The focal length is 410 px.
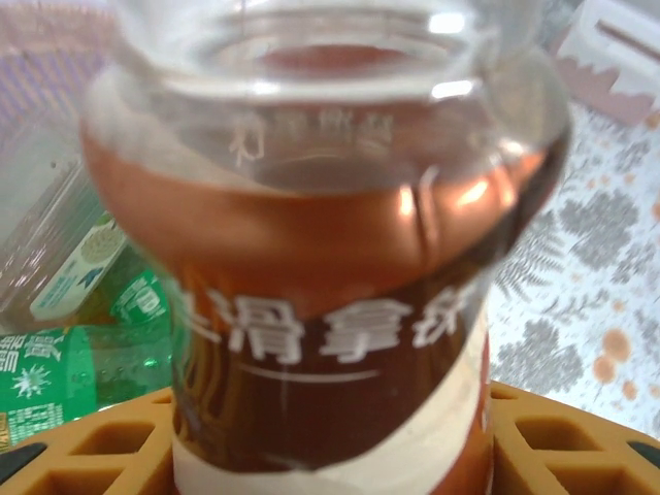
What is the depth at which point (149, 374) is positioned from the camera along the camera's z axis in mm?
194

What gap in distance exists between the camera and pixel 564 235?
1.820 feet

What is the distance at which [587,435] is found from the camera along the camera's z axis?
0.223 ft

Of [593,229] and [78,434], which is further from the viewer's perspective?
[593,229]

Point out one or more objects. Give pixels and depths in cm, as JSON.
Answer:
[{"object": "green bottle", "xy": [62, 361], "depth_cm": 17.2}]

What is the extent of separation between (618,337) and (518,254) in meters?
0.164

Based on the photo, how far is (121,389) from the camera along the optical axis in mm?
183

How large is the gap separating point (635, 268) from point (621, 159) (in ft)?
0.601

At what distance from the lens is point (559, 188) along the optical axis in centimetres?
58.2

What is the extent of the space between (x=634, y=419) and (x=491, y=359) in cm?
19.2

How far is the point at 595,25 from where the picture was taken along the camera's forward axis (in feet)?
1.941

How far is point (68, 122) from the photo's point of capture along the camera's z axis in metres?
0.198

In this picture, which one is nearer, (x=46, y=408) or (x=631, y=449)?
(x=631, y=449)

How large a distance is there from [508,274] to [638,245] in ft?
0.741

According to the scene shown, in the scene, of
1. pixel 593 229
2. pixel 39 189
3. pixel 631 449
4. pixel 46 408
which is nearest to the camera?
pixel 631 449

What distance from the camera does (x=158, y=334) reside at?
0.212 meters

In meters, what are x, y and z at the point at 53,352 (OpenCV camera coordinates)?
(-0.117, 0.045, 0.172)

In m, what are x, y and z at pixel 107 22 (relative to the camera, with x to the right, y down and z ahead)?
(-0.092, -0.095, 0.169)
